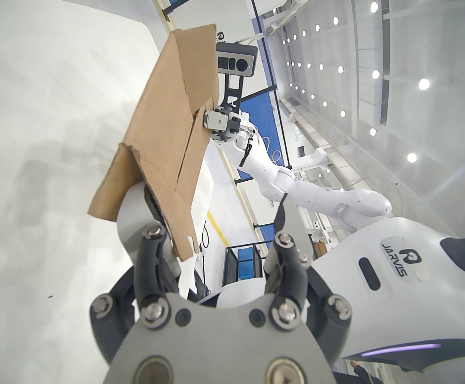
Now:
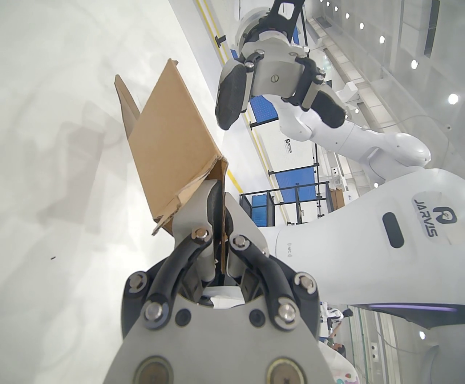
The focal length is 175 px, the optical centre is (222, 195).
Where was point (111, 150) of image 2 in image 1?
hidden
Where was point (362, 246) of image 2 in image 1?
[345, 292]
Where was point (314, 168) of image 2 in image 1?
hidden
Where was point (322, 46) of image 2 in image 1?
[293, 119]
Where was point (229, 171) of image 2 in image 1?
[215, 223]
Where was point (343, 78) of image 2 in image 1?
[313, 144]
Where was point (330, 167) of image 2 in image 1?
[311, 221]
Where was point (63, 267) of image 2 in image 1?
[57, 306]
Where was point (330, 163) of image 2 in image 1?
[311, 217]
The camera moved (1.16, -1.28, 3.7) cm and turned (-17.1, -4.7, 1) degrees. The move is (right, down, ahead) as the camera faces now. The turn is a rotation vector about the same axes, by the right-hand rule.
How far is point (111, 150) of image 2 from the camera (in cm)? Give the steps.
In image 1: hidden, so can't triangulate
Depth ≈ 25.2 cm
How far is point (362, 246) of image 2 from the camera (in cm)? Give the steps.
In image 1: (345, 292)
Lens distortion: too large to triangulate
Depth ≈ 34.1 cm
